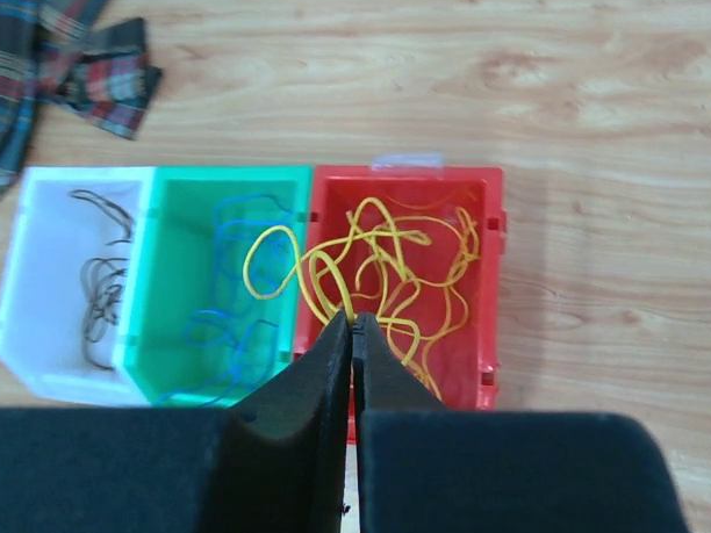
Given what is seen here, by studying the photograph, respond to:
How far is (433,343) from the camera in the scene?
0.36 metres

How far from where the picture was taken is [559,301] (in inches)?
13.43

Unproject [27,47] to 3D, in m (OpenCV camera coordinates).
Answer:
(-0.317, -0.213, 0.490)

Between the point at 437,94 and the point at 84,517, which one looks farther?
the point at 437,94

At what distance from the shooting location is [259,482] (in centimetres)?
4.6

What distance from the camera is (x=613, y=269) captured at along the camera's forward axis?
33.4 cm

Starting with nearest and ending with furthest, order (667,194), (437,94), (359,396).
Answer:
(359,396)
(667,194)
(437,94)

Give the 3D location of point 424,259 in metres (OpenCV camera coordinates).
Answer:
(0.052, -0.005, 0.372)

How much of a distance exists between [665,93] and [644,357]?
18.7cm

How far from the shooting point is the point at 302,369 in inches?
3.88

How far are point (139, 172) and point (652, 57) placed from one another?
380mm

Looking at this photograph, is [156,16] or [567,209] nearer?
[567,209]

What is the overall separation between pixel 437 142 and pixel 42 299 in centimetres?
33.7

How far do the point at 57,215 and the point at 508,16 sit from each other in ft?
1.30

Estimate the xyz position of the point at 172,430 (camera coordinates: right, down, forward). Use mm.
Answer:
(-12, 11, 34)

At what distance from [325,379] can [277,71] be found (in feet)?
1.31

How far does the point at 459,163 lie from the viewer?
1.239ft

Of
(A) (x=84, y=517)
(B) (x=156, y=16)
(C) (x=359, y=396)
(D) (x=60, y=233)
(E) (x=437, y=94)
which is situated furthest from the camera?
(B) (x=156, y=16)

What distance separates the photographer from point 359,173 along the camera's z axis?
0.31 m

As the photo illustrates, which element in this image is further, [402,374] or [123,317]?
[123,317]

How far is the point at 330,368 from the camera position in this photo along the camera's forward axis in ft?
0.32

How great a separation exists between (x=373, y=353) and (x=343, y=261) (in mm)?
250

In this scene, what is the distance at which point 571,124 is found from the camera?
0.36 m
